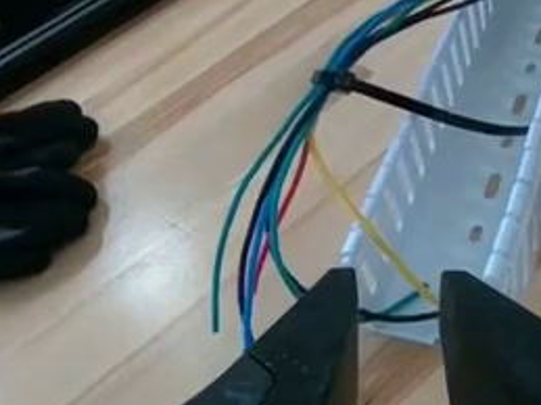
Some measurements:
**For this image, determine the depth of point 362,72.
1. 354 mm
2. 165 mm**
1. 354 mm

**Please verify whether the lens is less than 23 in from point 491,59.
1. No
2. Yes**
2. Yes

